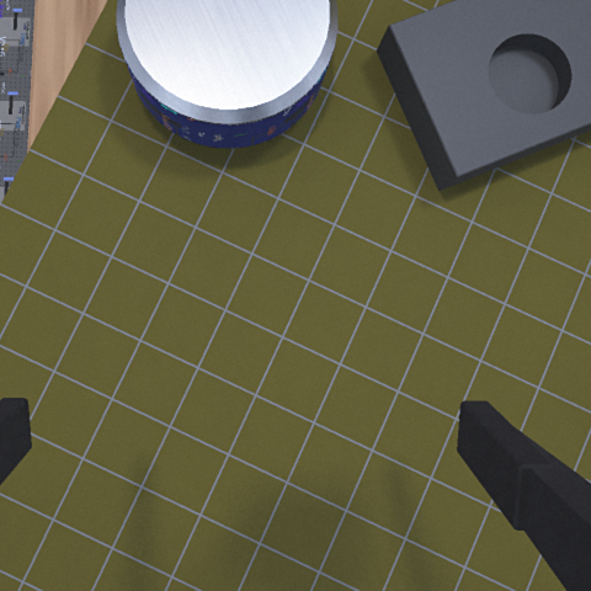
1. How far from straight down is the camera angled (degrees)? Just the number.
9
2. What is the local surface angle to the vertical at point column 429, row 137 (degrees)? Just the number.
0
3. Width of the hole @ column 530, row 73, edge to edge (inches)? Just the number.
1.3
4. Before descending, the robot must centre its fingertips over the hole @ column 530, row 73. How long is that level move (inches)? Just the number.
6.8
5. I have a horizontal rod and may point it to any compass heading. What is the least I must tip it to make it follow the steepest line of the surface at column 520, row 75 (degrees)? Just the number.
0
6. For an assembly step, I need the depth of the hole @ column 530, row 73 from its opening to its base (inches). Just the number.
0.4
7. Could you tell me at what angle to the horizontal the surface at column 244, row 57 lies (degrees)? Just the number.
0
